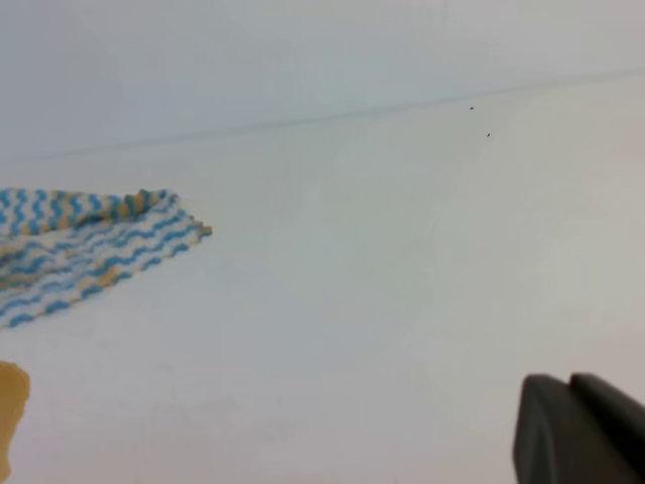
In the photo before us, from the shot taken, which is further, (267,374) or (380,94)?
(380,94)

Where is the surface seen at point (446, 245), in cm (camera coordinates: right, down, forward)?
(8.9, -0.9, 40.6)

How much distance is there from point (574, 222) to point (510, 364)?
0.471ft

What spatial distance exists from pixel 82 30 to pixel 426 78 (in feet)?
0.98

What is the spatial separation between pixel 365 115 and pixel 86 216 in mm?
255

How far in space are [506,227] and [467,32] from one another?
22.5cm

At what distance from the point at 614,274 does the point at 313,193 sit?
20.9 centimetres

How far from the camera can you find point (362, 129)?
1.744ft

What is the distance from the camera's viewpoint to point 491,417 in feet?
0.99

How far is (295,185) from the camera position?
18.49 inches

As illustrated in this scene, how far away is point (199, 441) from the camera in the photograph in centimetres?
29.8

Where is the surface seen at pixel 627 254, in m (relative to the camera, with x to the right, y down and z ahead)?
(0.201, -0.003, 0.393)

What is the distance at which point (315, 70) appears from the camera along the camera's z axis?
0.55m

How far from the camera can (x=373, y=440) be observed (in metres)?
0.29

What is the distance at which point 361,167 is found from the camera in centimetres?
48.4

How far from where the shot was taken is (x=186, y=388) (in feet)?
1.05

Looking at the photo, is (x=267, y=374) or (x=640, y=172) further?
(x=640, y=172)

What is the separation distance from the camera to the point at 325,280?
383 millimetres

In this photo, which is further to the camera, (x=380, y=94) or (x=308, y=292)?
(x=380, y=94)

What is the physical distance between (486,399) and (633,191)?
23.1 cm

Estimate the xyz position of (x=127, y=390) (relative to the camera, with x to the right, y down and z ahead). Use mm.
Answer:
(-97, 69, 325)
